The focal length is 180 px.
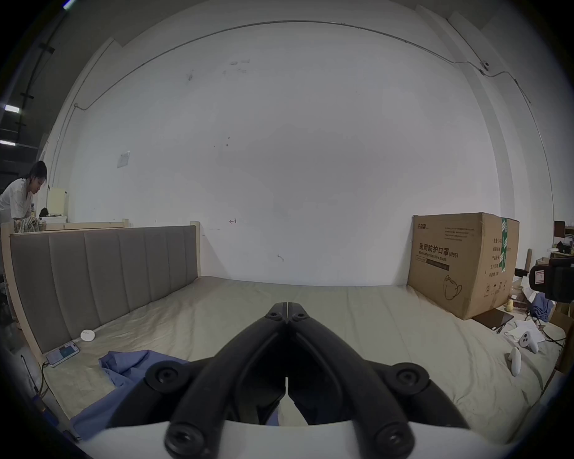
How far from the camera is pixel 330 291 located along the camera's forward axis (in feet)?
3.27

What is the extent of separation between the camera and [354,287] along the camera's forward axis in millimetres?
1033

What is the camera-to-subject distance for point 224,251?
46.07 inches

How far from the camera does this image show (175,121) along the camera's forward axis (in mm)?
1173

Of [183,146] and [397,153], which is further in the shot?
[183,146]

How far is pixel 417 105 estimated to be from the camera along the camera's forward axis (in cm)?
97.0

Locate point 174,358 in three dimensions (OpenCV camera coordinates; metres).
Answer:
(-0.325, 0.370, 0.347)

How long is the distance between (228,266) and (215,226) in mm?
295

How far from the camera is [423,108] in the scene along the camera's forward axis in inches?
37.99

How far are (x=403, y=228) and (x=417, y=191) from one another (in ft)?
0.99

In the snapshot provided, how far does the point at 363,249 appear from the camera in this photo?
1084 mm

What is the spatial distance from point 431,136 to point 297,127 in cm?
111.1

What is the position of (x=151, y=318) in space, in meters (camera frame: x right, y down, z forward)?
(-0.544, 0.356, 0.513)

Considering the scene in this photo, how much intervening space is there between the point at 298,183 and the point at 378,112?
2.801ft

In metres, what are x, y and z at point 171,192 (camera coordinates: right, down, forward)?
(-0.915, -0.294, 1.192)

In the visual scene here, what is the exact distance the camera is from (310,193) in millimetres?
1102

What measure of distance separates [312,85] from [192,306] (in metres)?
1.65

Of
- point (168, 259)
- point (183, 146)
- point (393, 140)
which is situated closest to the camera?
point (168, 259)

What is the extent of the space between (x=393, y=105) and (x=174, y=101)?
6.415 feet

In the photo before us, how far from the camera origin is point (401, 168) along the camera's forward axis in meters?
1.03

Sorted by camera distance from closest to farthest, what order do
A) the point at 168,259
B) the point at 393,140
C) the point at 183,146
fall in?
the point at 168,259 < the point at 393,140 < the point at 183,146

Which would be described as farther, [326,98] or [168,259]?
[326,98]
